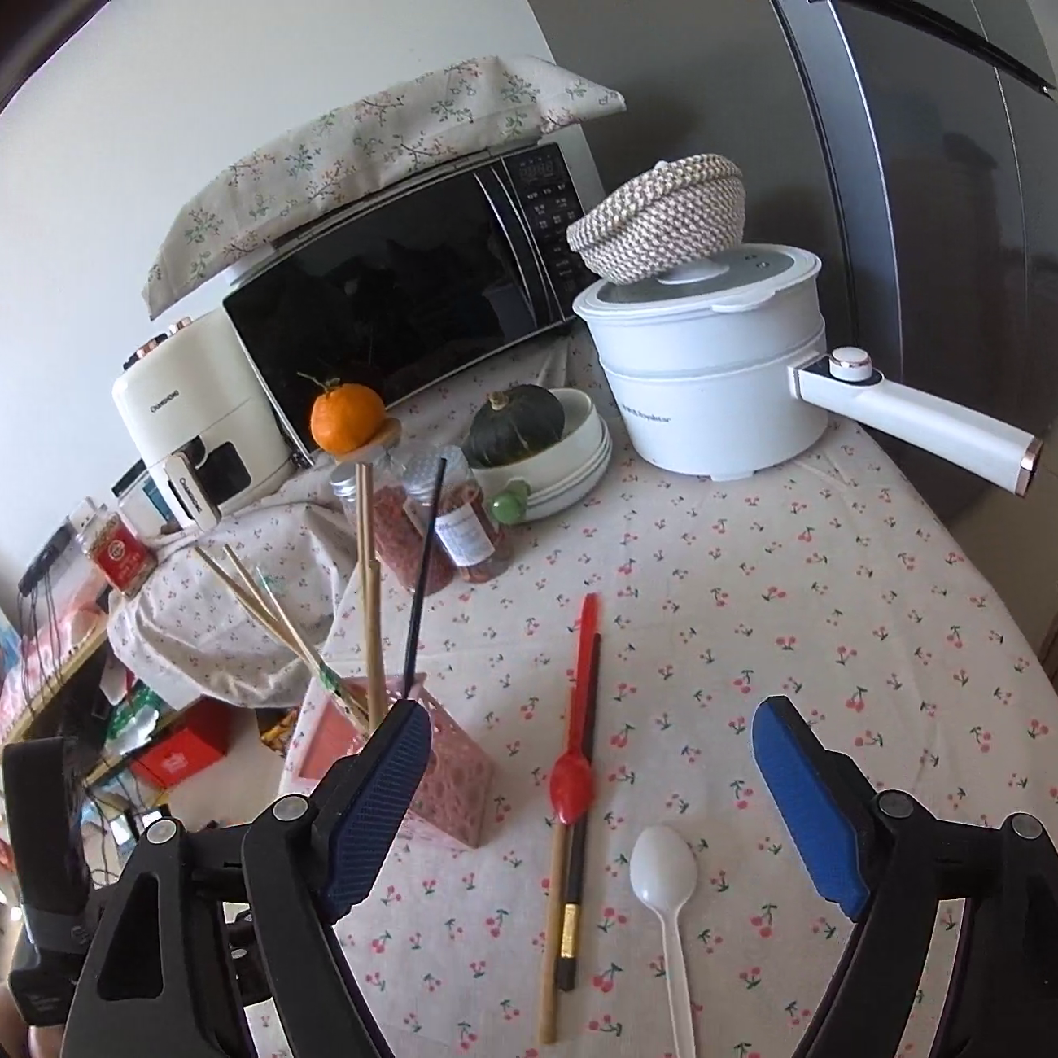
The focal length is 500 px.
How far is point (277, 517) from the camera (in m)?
0.58
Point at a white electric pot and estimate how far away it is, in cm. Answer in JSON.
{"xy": [723, 380], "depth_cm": 37.1}
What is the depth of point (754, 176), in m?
0.44
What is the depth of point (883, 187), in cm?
31.1
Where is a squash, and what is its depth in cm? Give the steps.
Location: (520, 420)
Endpoints: (467, 439), (562, 408)
Apparent size = √((562 − 467)² + (439 − 408)²) = 100 px
Physical size ≈ 10.0 cm
Depth = focal length × physical size ÷ apparent size = 500 × 10.0 ÷ 100 = 50.0 cm
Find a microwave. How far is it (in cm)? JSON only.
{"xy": [417, 281], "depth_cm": 49.1}
